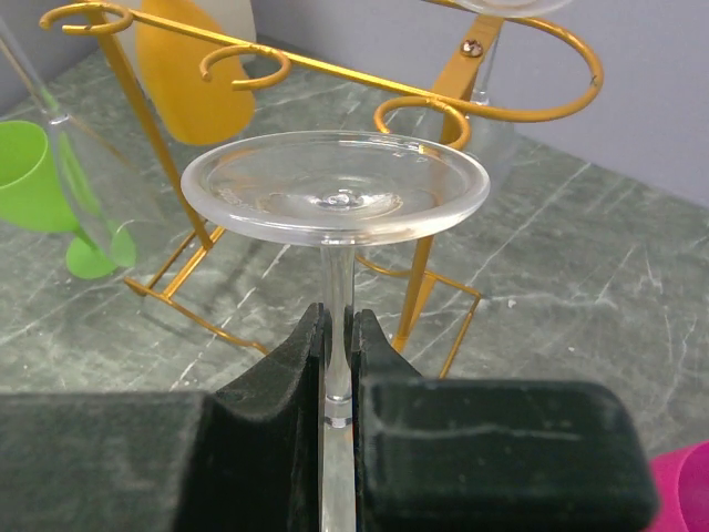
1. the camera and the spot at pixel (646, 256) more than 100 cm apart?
No.
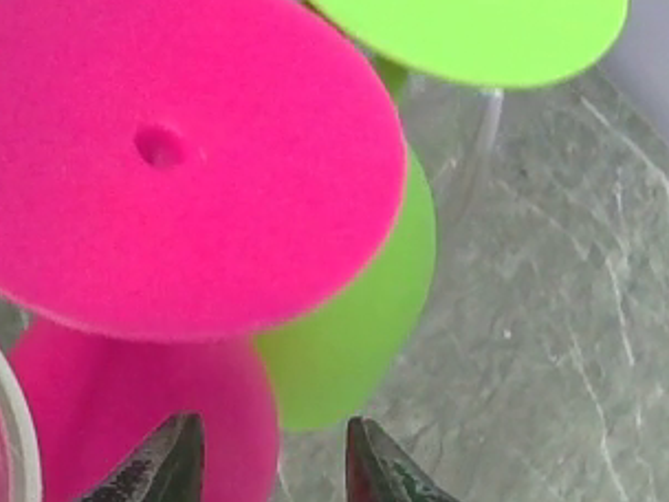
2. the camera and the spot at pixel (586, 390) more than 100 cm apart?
No.
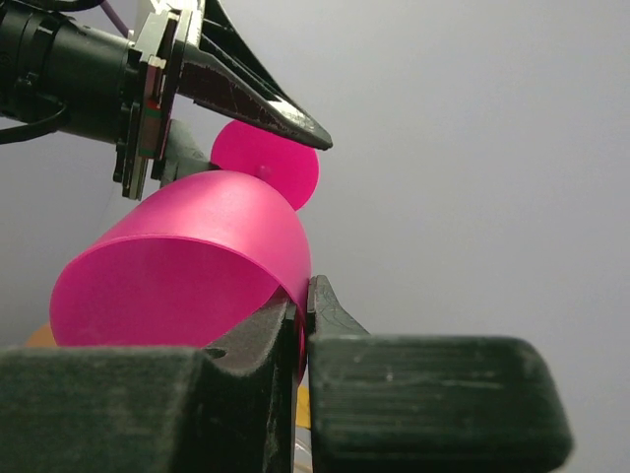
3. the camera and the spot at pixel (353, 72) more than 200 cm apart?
No.
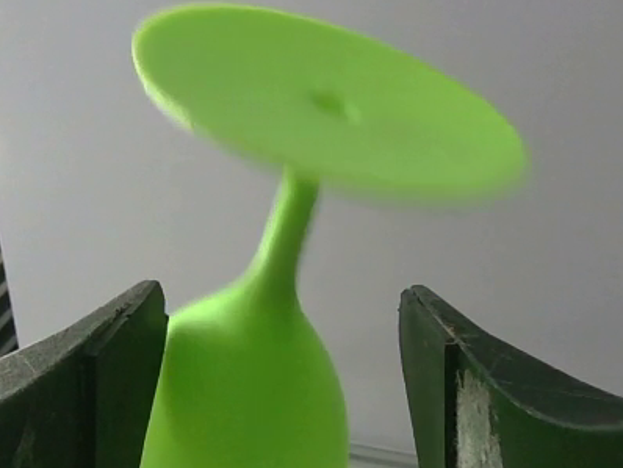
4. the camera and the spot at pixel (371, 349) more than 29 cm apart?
Yes.
